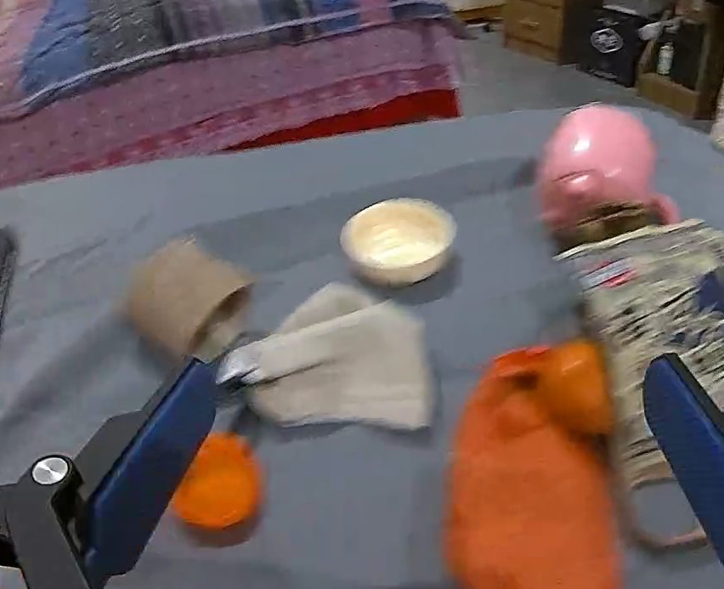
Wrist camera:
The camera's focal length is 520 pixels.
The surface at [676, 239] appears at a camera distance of 9.2 inches.
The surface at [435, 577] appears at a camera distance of 6.9 inches.
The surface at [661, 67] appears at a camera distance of 67.0 inches.
